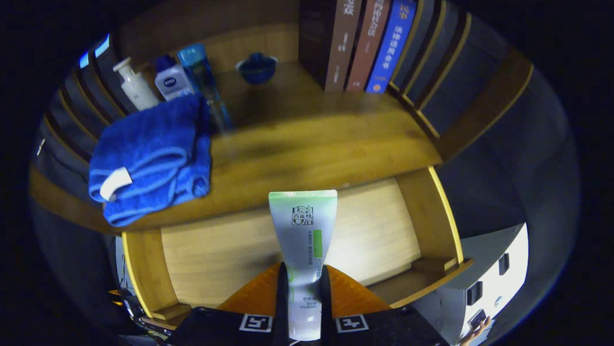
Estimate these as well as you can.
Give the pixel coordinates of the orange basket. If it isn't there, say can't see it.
can't see it
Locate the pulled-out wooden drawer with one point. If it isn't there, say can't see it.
[210, 259]
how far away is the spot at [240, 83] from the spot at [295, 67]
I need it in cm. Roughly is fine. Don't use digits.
Twelve centimetres.
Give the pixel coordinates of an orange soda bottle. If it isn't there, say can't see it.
can't see it
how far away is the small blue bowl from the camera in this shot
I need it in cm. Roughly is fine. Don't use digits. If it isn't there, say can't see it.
Twenty-six centimetres.
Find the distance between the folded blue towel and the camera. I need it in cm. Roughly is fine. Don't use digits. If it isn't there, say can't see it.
Fifteen centimetres.
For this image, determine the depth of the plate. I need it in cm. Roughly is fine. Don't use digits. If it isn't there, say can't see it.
can't see it
